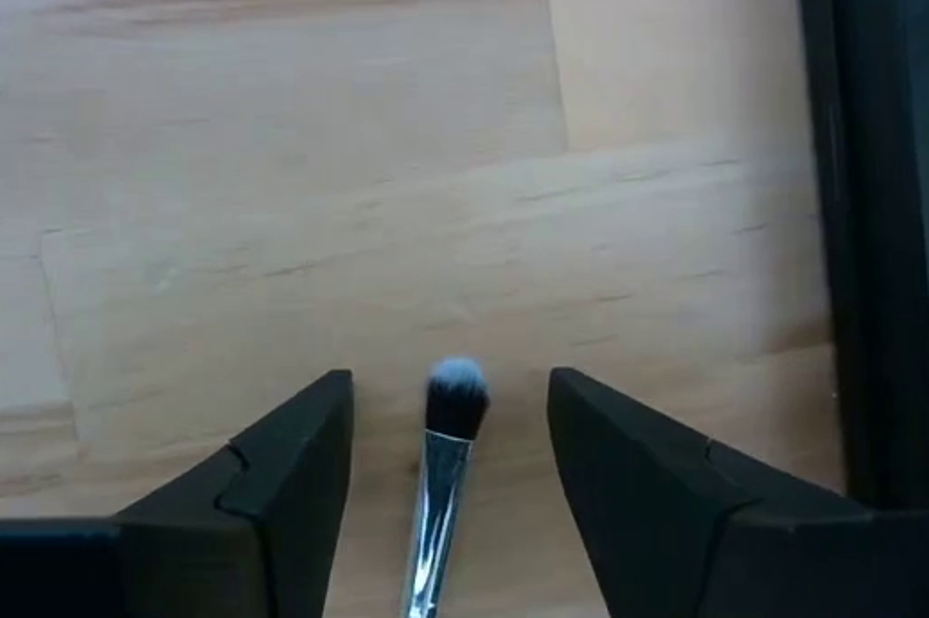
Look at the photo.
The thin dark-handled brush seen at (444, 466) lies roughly 1.5 cm from the fingertips.
